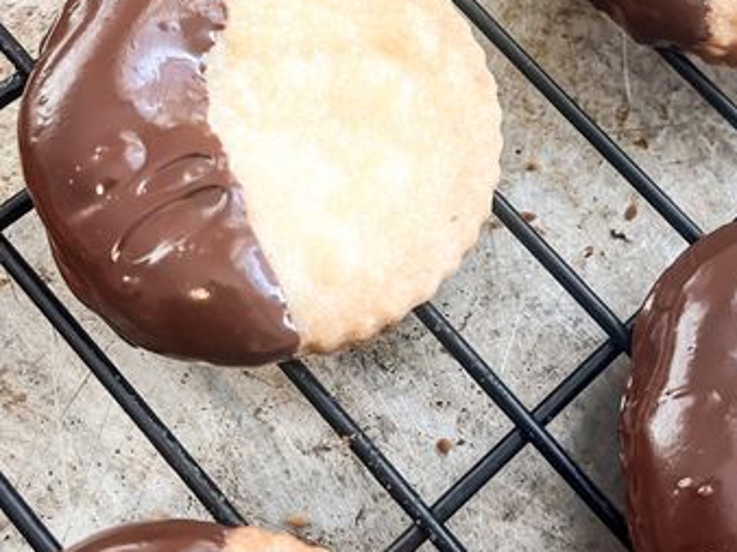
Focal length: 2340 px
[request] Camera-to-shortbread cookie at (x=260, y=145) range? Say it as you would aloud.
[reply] thirty centimetres
